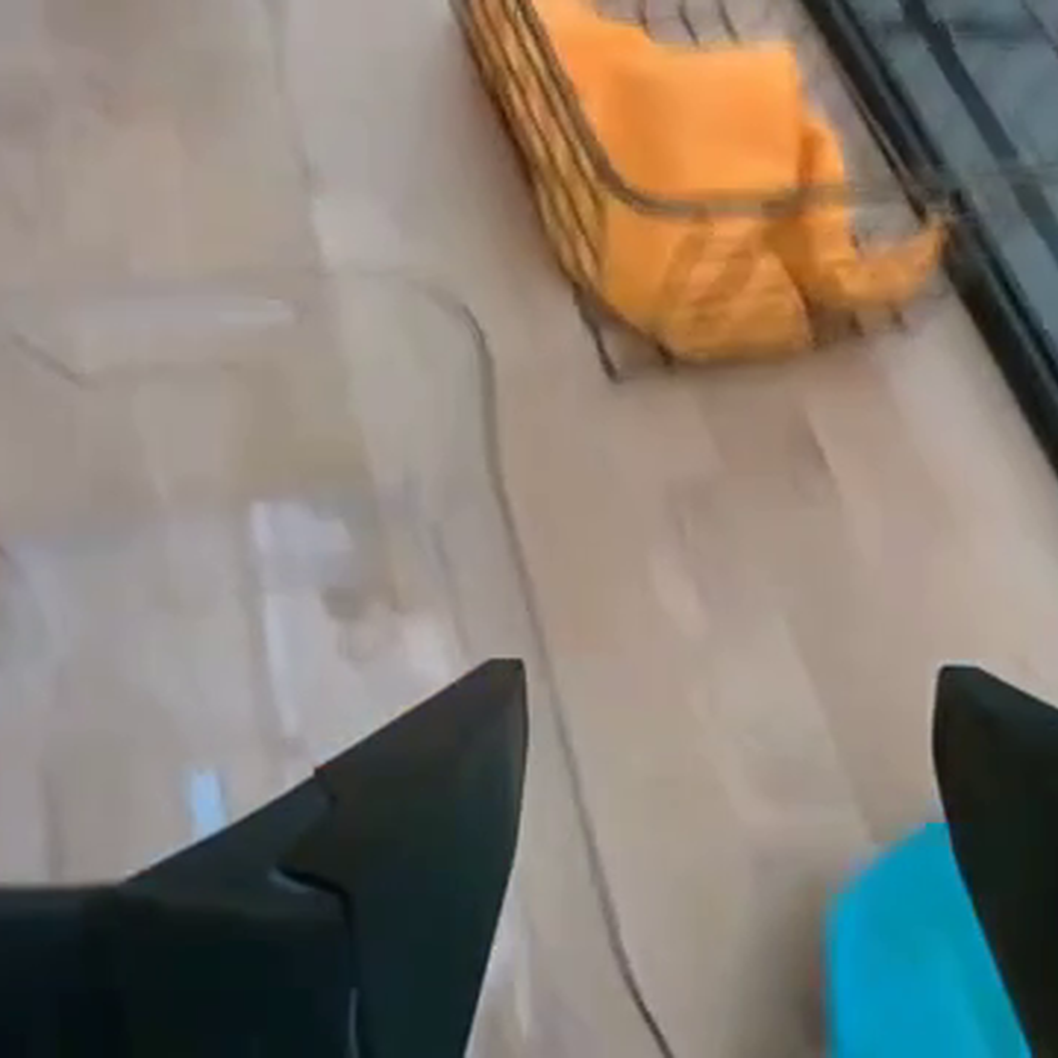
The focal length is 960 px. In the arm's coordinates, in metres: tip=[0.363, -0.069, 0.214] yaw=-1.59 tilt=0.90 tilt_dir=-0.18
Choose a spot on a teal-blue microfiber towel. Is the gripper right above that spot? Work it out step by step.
Teal-blue microfiber towel: at (915, 983)
Spot straight below the gripper: (549, 941)
Offset right in the image ≈ 0.104 m
Offset up in the image ≈ -0.013 m
Image right, in the arm's axes = (cos(yaw), sin(yaw)) = (cos(-1.59), sin(-1.59)) = (-0.019, -1.000)
Image up, in the arm's axes = (-sin(yaw), cos(yaw)) = (1.000, -0.019)
Move = offset right · image right + offset up · image up = 0.104 · (-0.019, -1.000) + (-0.013) · (1.000, -0.019) = (-0.015, -0.104) m
Goal = tip + move = (0.363, -0.069) + (-0.015, -0.104) = (0.348, -0.173) m
Length of the move = √((-0.015)² + (-0.104)²) = 0.105 m
Lined up (within 0.02 m)? 0.105 ≥ 0.02, so no
